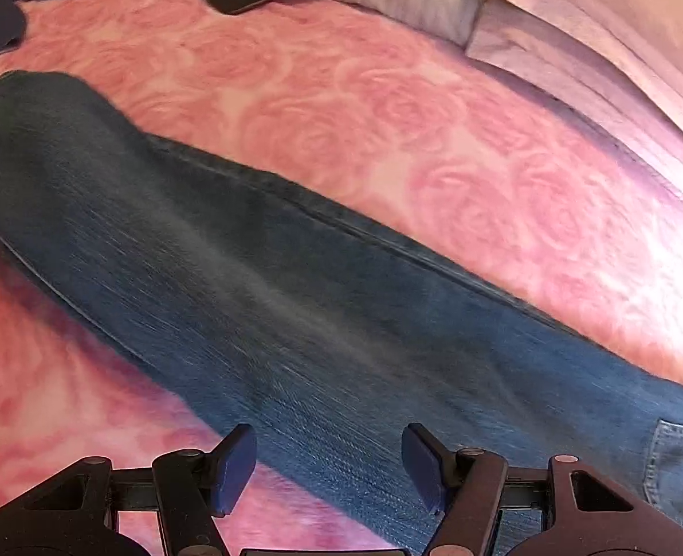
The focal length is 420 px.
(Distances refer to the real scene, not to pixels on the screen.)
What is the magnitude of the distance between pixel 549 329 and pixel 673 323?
256 millimetres

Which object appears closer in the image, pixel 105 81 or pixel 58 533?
pixel 58 533

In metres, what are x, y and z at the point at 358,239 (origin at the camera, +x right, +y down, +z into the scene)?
(0.012, -0.026, 0.296)

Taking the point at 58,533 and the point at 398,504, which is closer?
the point at 58,533

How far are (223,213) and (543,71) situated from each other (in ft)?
1.614

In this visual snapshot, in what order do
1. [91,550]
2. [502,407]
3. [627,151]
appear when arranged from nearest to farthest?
[91,550] → [502,407] → [627,151]

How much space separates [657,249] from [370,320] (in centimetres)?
44.8

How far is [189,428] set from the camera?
8.77 inches

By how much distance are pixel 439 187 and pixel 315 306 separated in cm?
18.8

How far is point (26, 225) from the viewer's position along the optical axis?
188mm

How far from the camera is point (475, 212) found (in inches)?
14.81

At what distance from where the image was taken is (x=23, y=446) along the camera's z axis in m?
0.184

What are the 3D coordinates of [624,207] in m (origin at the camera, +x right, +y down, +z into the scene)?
(0.367, -0.102, 0.471)

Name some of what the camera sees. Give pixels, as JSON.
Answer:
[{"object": "jeans", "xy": [268, 288]}]

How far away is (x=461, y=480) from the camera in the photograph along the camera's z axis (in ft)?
0.283

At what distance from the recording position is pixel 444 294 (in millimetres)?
293

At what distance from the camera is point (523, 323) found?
0.301 meters

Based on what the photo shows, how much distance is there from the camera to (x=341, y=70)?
0.424 m
